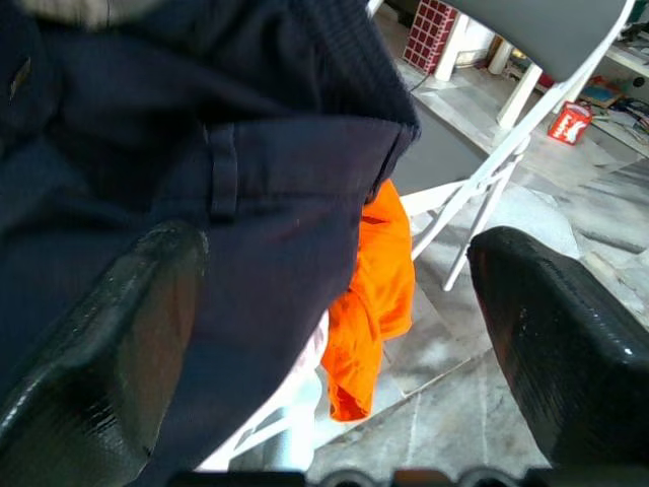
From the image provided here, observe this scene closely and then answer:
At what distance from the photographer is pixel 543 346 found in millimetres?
71

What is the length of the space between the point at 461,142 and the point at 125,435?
0.803 metres

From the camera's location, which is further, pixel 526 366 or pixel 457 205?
pixel 457 205

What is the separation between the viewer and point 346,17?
0.153 m

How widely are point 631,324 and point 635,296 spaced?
1408 millimetres

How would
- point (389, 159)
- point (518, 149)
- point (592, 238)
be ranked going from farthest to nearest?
point (592, 238), point (518, 149), point (389, 159)

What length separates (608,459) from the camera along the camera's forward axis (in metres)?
0.059

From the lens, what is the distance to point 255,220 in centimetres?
15.8

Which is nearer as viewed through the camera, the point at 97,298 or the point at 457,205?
the point at 97,298

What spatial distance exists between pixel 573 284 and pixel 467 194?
65.0 cm

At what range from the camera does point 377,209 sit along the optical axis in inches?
11.30

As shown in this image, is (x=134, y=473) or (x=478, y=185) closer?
(x=134, y=473)

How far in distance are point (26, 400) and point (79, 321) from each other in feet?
0.041

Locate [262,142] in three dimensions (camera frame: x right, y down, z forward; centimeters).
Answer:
(-2.3, -3.5, 14.9)

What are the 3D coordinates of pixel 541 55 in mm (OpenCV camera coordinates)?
(335, -287, 638)

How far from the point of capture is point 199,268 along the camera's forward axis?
3.74 inches

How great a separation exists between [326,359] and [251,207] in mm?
107

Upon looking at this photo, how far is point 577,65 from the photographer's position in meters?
0.583

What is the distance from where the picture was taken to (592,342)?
0.198 feet

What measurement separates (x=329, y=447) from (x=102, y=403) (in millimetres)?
783

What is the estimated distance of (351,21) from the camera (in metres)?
0.154

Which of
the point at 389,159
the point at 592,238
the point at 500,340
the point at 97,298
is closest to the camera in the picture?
the point at 97,298

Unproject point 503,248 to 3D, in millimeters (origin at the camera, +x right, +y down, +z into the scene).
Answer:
(37, 2, 87)
